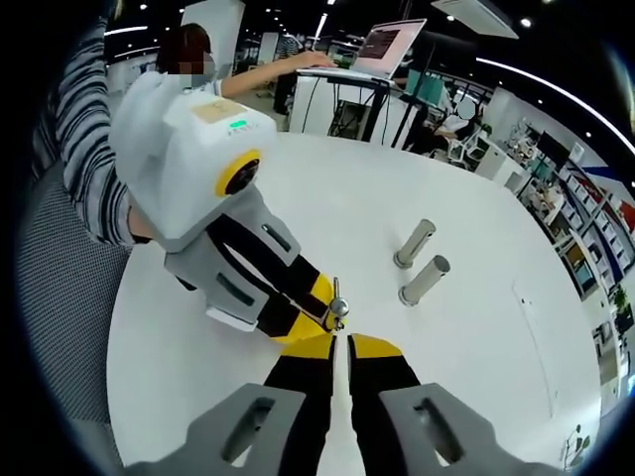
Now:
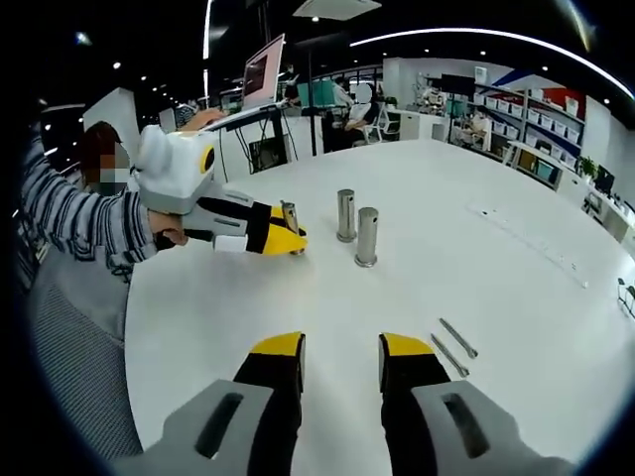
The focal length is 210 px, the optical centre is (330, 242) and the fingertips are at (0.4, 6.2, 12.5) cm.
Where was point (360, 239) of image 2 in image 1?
[417, 280]
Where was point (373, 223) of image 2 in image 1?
[439, 276]
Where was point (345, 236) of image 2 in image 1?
[402, 261]
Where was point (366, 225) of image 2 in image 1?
[433, 274]
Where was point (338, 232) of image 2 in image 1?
[397, 254]
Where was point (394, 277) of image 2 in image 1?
[424, 328]
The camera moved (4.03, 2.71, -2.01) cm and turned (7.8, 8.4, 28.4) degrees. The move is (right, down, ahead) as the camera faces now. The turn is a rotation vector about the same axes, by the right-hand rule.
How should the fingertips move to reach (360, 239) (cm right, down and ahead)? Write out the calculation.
Match in image 1: (417, 280)
Lens distortion: too large to triangulate
Depth ≈ 21.6 cm
Right of the camera ≈ 3.2 cm
Down from the camera ≈ -0.2 cm
Offset = (right, down, depth) - fingertips = (3.2, -0.2, 21.6) - (0.4, 6.2, 12.5) = (2.8, -6.4, 9.1) cm
Would the fingertips close on that exact spot? no
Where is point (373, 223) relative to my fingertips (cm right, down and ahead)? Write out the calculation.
Match in image 1: (439, 276)
Lens distortion: too large to triangulate
Depth ≈ 19.9 cm
Right of the camera = (x - centre x) × depth / focal length = (373 - 330) × 19.9 / 210 = 4.1 cm
Down from the camera = (y - centre y) × depth / focal length = (223 - 242) × 19.9 / 210 = -1.8 cm
Offset = (right, down, depth) - fingertips = (4.1, -1.8, 19.9) - (0.4, 6.2, 12.5) = (3.7, -8.0, 7.4) cm
Would the fingertips close on that exact spot? no
